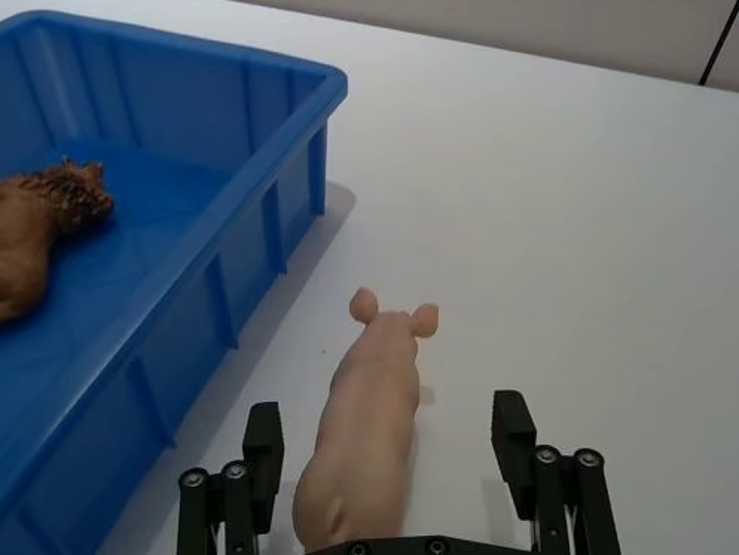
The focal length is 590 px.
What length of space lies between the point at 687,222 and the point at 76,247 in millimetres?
319

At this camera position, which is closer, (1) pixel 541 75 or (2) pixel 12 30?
(2) pixel 12 30

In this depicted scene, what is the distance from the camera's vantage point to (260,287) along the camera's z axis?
0.258 m

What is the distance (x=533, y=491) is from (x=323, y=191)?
0.621 feet

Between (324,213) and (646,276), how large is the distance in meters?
0.166

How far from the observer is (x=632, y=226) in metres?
0.317

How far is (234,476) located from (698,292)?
24.3cm

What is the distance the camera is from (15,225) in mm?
240

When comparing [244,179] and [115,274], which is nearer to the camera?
[244,179]

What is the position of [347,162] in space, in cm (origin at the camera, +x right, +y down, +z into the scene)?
(-1.3, -6.8, 34.5)

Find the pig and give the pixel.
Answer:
[360,462]

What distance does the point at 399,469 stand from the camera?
16.2 centimetres

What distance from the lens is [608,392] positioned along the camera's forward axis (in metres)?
0.240

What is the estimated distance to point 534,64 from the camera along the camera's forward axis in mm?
446

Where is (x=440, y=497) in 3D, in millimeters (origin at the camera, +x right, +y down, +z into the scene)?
(25, 76, 203)

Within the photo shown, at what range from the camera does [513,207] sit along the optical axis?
12.75 inches

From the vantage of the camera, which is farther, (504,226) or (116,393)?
(504,226)

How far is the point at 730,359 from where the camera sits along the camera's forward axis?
0.255m
